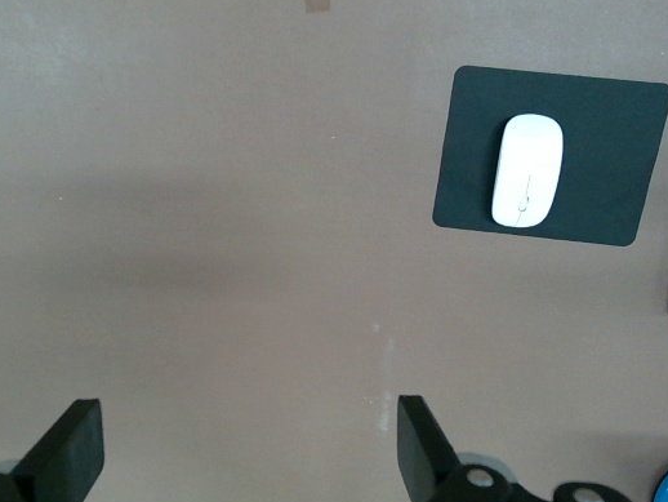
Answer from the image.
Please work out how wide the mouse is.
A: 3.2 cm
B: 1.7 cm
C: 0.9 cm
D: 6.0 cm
D
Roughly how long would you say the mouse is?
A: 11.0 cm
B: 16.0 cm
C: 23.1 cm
A
